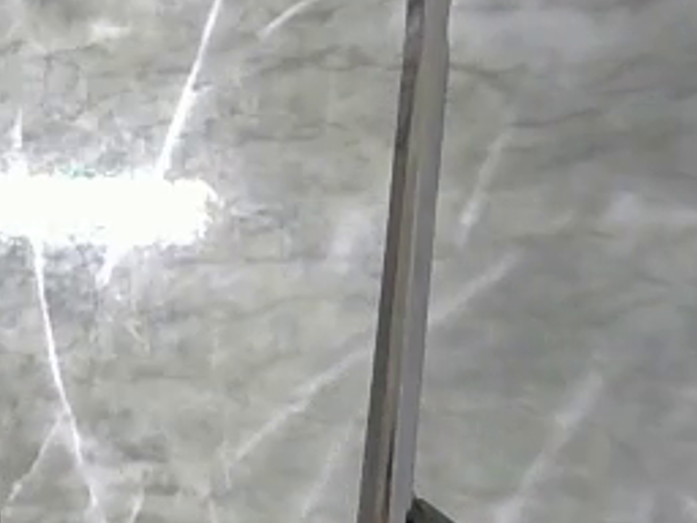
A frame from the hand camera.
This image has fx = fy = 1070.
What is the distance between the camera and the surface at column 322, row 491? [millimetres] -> 299
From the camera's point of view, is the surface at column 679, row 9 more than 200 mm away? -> yep
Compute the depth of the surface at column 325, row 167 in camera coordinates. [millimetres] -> 273
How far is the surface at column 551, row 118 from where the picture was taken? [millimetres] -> 268
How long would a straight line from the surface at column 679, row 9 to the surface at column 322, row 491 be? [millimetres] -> 151
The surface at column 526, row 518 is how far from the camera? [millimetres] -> 300
